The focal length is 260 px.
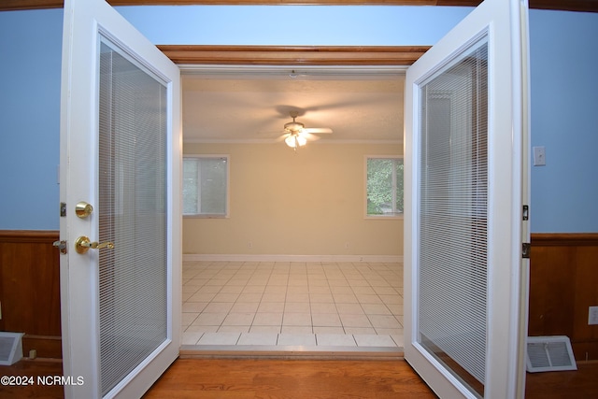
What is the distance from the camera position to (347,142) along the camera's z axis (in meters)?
4.79

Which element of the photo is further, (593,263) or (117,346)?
(593,263)

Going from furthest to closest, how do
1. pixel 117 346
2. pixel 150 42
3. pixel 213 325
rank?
pixel 213 325, pixel 150 42, pixel 117 346

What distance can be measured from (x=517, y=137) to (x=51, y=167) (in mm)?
2532

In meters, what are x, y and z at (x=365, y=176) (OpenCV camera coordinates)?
(1.26, -0.44, 4.82)

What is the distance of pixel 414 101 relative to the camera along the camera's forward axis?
1.56 m

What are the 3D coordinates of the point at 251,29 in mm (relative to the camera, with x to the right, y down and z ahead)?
(-298, -1074, 1617)

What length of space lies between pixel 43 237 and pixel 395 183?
4.81 meters

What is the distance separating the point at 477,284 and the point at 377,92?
7.10 feet

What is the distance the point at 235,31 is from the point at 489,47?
1.38 meters

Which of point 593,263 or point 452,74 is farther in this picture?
point 593,263

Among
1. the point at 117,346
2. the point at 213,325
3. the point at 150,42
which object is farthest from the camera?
the point at 213,325

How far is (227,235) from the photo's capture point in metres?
4.84

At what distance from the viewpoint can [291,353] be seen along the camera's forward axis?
1706 millimetres

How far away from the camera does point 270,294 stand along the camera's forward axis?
307cm

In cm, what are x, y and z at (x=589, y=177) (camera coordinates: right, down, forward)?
(185, -14, 163)

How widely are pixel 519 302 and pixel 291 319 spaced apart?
1.81 meters

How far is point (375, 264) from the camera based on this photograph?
4629mm

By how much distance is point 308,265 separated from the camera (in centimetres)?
452

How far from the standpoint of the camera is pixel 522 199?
94cm

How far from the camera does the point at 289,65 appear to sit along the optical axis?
161cm

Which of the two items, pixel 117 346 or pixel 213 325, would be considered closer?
pixel 117 346

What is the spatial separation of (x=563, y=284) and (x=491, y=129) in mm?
1402
